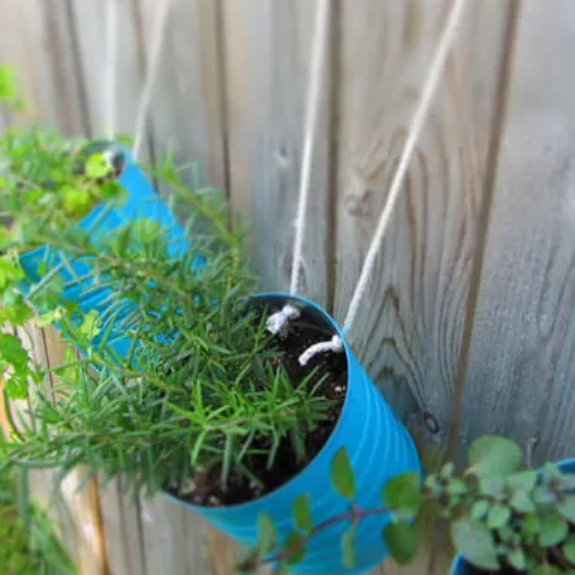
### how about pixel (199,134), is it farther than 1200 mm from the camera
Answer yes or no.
No.

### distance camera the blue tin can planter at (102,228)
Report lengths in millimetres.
457 mm.

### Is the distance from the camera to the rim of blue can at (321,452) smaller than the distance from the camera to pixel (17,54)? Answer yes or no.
Yes.

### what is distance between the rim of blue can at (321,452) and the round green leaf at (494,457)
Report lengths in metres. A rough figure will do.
0.06 m.

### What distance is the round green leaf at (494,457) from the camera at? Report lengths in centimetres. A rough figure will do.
33 cm.

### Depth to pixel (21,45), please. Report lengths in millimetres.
621 mm.

